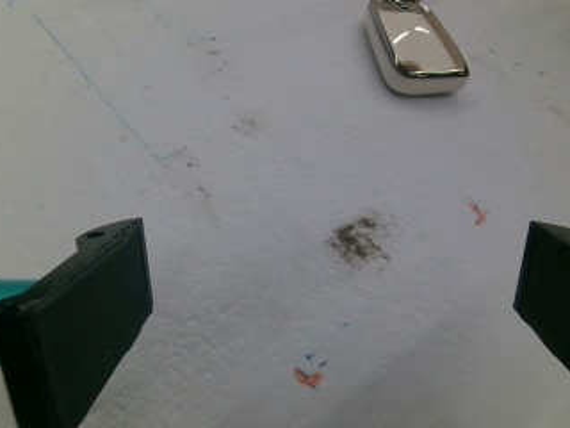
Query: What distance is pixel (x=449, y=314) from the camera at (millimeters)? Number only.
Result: 138
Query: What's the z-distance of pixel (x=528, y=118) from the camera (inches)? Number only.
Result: 7.8
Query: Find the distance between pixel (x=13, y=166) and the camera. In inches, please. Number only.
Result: 6.2
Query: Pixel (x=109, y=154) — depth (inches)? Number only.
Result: 6.5
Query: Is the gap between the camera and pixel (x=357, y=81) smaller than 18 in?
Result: Yes.
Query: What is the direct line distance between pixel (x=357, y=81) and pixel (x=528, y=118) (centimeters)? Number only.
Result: 9.2
